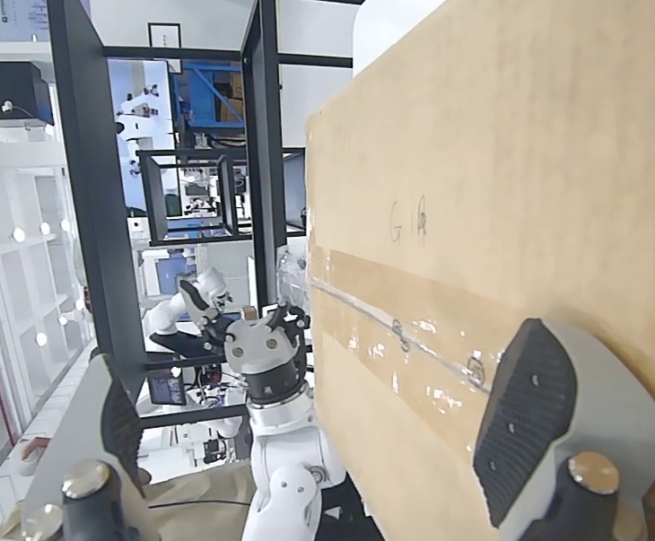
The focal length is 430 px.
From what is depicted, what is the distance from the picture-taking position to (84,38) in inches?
31.68

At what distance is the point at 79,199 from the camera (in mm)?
737

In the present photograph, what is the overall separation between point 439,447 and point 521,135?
0.403ft

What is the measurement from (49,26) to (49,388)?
550.9cm

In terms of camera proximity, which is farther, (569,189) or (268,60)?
(268,60)

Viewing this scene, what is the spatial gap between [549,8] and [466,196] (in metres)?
0.06

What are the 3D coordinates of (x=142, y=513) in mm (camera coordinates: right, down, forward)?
(-34, 45, 76)

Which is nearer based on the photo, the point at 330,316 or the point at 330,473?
the point at 330,316

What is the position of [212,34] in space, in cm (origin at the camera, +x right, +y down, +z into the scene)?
(-92.8, -184.8, 360.4)

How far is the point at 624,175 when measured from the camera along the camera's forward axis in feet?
0.29

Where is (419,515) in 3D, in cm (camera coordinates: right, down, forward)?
(4.2, 11.6, 19.0)

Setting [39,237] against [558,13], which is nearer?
[558,13]

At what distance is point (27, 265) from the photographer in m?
4.92

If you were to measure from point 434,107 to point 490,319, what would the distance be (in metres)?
0.08

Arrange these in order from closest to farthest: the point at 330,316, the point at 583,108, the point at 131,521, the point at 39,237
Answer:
1. the point at 131,521
2. the point at 583,108
3. the point at 330,316
4. the point at 39,237

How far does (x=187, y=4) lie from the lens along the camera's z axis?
3.54 m

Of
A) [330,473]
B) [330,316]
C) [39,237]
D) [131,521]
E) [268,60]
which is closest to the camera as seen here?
[131,521]

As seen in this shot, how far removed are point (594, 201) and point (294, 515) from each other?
47.0 cm

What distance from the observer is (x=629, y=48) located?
86 millimetres

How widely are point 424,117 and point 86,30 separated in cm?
89.5

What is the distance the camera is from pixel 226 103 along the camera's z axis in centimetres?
337.9

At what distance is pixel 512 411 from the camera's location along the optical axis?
0.09 metres

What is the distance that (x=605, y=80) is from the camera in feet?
0.30
